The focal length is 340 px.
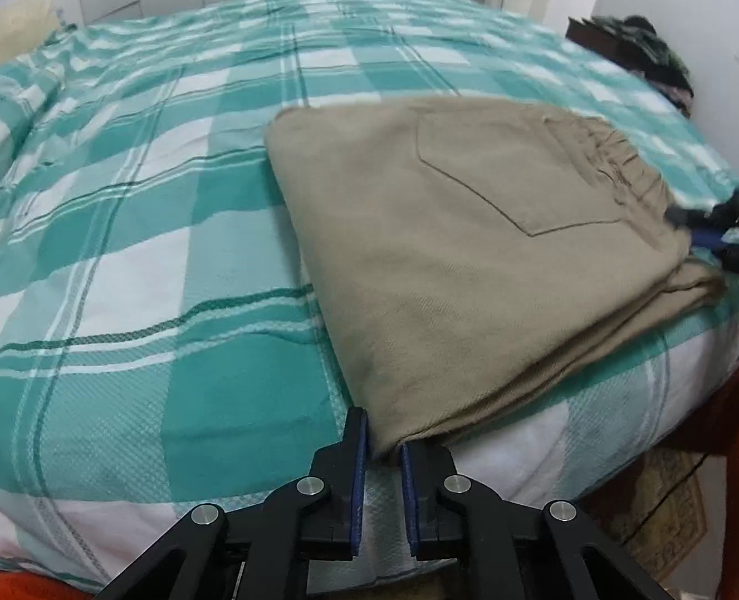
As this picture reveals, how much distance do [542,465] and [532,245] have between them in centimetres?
10.2

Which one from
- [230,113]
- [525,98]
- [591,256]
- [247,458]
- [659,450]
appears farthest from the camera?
[659,450]

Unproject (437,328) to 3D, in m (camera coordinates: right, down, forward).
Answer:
(0.024, 0.010, 0.118)

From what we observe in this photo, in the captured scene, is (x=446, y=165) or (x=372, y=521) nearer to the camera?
(x=372, y=521)

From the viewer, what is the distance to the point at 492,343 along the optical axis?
114 millimetres

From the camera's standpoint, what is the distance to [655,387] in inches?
5.61

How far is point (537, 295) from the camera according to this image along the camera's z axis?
0.417 ft

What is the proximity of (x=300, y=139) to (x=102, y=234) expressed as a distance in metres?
0.17

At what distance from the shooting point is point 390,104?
21.7 cm

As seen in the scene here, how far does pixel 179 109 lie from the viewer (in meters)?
0.31

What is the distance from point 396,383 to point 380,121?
0.17 meters

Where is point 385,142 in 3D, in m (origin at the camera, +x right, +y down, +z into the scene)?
(0.009, -0.092, 0.186)

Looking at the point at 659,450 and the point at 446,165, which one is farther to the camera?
the point at 659,450

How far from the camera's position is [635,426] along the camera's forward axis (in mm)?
142

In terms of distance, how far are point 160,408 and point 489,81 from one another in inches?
19.06

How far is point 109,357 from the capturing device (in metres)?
0.14

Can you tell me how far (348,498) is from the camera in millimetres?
72

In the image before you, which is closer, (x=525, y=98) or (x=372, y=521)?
(x=372, y=521)

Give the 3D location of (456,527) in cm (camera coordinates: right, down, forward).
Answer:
(2.0, 5.1, 6.3)

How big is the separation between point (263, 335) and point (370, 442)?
0.228 feet

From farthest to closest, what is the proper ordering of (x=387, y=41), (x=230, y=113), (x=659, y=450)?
(x=659, y=450)
(x=387, y=41)
(x=230, y=113)

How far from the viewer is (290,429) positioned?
0.12 m

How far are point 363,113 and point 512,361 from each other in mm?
187
